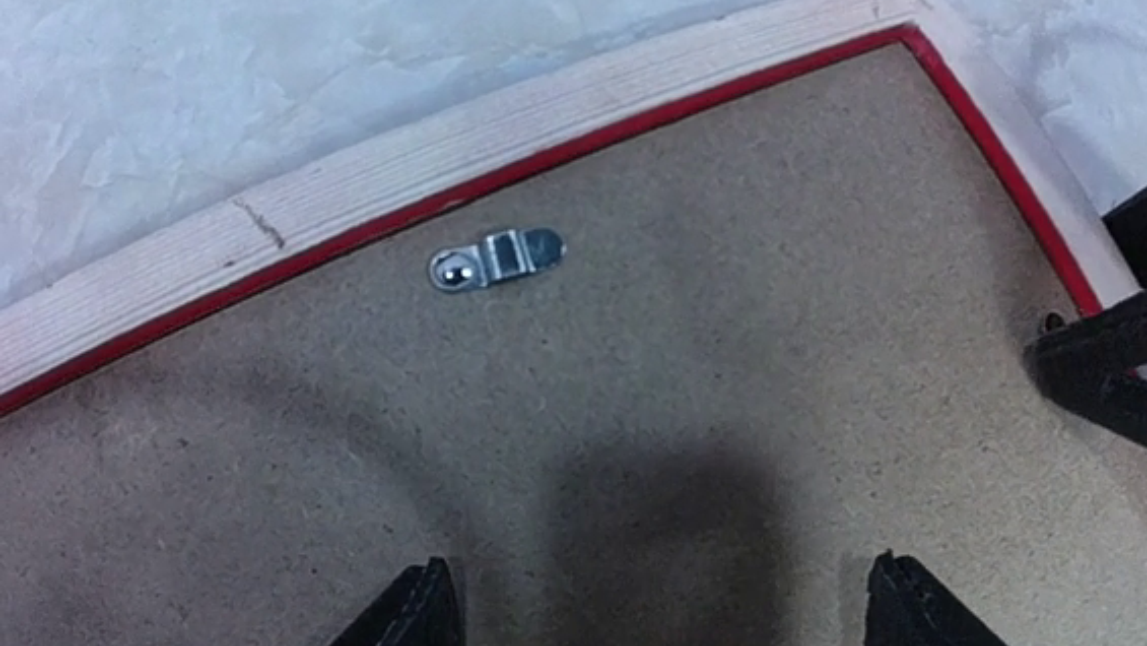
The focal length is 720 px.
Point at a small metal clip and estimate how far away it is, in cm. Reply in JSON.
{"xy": [508, 254], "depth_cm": 12.6}
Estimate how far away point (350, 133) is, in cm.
13.8
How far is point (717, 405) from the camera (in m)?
0.125
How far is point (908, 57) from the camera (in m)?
0.164
